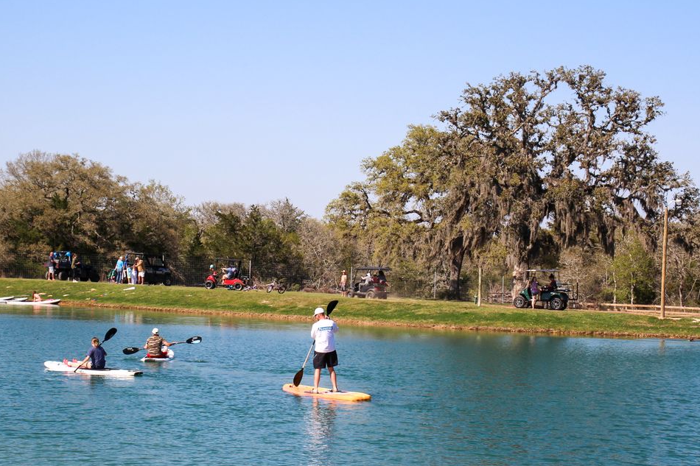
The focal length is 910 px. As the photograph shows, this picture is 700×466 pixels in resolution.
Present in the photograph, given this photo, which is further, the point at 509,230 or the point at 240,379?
the point at 509,230

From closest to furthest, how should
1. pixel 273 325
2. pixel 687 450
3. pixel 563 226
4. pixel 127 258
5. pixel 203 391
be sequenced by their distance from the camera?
pixel 687 450
pixel 203 391
pixel 273 325
pixel 563 226
pixel 127 258

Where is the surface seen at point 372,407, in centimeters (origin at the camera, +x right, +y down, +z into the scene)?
(57, 441, 2280)

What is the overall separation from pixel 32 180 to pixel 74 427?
64893mm

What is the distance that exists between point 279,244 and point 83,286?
17.6m

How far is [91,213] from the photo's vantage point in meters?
76.0

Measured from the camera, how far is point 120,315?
169ft

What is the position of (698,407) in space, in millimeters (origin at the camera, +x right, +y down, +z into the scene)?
(9557, 4801, 25108)

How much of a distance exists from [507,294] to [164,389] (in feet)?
143

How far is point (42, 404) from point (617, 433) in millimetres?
13368

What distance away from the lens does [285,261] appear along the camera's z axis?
74894mm

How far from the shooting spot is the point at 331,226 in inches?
2927

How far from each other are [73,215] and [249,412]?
58.0 metres

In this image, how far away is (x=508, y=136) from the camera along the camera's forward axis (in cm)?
6241

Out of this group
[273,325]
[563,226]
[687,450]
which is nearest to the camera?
[687,450]

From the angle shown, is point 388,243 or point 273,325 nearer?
point 273,325

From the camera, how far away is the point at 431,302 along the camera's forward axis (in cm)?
5622

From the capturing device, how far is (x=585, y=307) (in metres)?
61.1

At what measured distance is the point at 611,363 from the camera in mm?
34938

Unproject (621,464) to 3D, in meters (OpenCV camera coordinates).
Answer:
(5.25, 4.48, 17.60)

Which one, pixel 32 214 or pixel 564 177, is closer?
pixel 564 177

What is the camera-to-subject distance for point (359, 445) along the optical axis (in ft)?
59.9

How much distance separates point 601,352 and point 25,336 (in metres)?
24.2
